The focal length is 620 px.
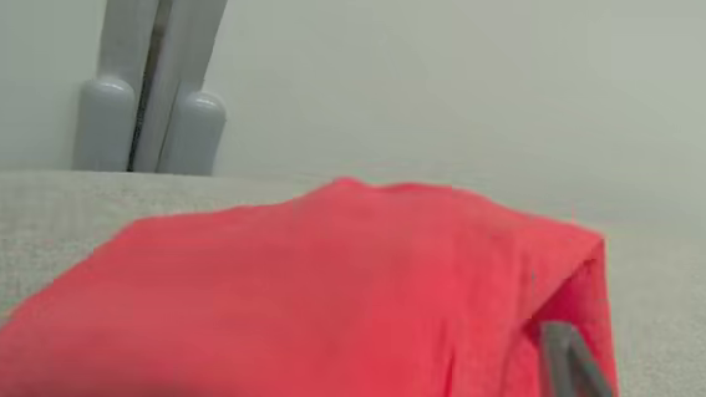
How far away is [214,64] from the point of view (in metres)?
0.558

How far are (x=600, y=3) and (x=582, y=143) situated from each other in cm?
19.0

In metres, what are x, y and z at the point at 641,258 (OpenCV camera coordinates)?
(0.198, 0.040, 0.395)

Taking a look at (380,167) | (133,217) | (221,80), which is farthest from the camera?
(380,167)

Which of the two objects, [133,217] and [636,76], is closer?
[133,217]

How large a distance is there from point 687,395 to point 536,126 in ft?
1.487

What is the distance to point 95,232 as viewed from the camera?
9.96 inches

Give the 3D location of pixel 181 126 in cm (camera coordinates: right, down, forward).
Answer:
(-14.7, -6.0, 57.7)

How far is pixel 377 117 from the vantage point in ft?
2.096

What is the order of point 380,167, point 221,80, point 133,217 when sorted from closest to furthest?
point 133,217 < point 221,80 < point 380,167

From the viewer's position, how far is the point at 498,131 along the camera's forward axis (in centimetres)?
69.1

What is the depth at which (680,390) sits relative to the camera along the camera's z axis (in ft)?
0.945

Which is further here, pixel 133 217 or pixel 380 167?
pixel 380 167

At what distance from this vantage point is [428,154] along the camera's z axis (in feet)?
2.276

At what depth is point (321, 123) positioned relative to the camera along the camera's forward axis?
24.71 inches

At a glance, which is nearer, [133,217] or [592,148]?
[133,217]

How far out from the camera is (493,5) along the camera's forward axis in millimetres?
579

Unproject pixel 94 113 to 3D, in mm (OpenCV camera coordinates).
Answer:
(-209, -66, 551)

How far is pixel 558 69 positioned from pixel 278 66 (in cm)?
29.3

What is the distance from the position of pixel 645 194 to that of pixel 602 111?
0.218 metres

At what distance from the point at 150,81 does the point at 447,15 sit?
0.263 m

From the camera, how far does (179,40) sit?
53.6cm

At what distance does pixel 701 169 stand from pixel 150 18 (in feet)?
2.451
